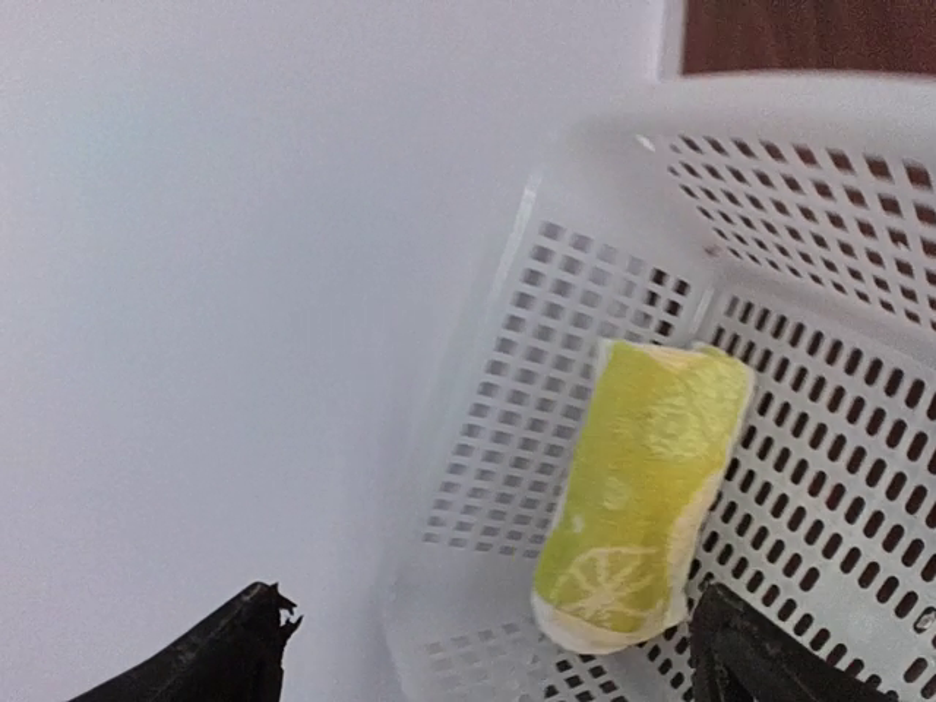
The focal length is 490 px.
Does the lime-yellow towel located at (x=667, y=408) appear somewhere other than right of the photo's centre? Answer in JSON.
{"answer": "no"}
Seen through the front of a slide of this image, which side holds the white plastic basket located at (x=749, y=215), left or right? Answer in JSON.
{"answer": "right"}
Would the lime-yellow towel located at (x=667, y=408) mostly fit inside a crop of the image's right half? Answer in JSON.
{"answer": "yes"}
